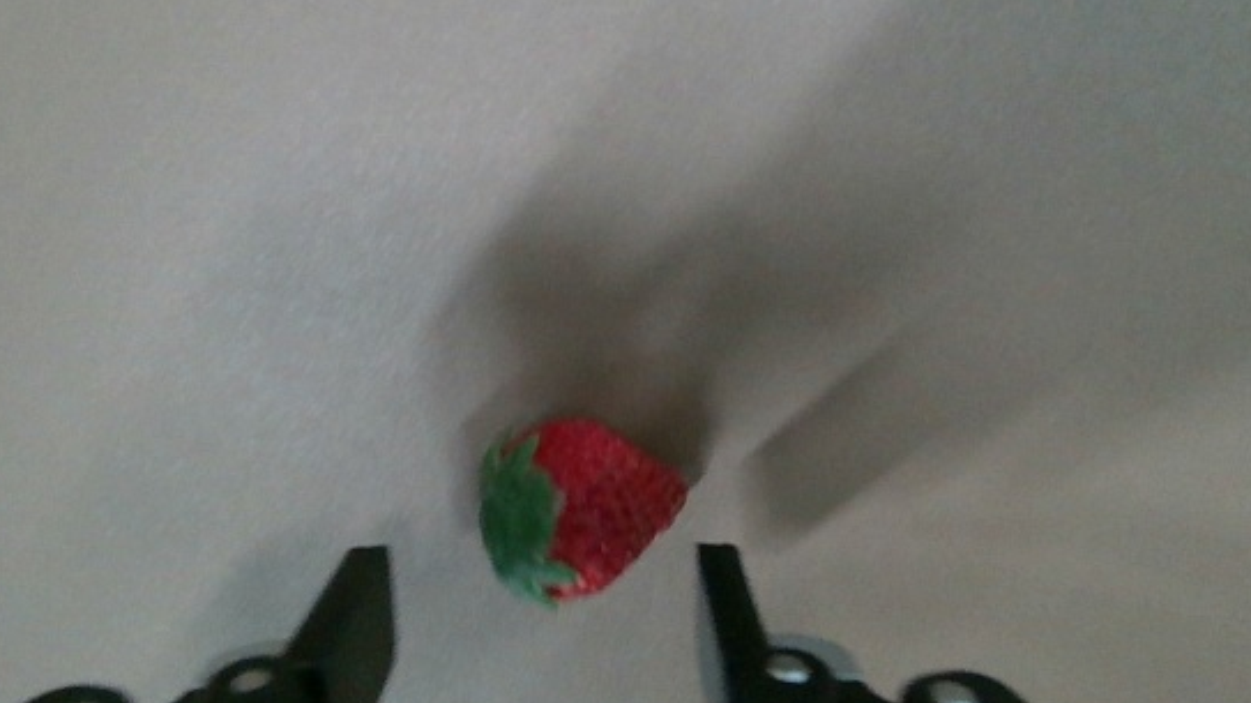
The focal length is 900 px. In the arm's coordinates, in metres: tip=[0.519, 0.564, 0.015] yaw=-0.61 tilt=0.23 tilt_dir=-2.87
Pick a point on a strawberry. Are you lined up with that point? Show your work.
Strawberry: pixel (579, 510)
Going straight down, the gripper lands at: (543, 581)
Gap right in the image ≈ 0.009 m
Gap up in the image ≈ 0.022 m
Image right, in the arm's axes = (cos(yaw), sin(yaw)) = (cos(-0.61), sin(-0.61)) = (0.820, -0.573)
Image up, in the arm's axes = (-sin(yaw), cos(yaw)) = (0.573, 0.820)
Move = gap right × image right + gap up × image up = 0.009 × (0.820, -0.573) + 0.022 × (0.573, 0.820) = (0.020, 0.013) m
New position = tip + move = (0.519, 0.564) + (0.020, 0.013) = (0.539, 0.577) m
Distance to move = √(0.020² + 0.013²) = 0.024 m
Lined up (within 0.02 m)? 0.024 ≥ 0.02, so no
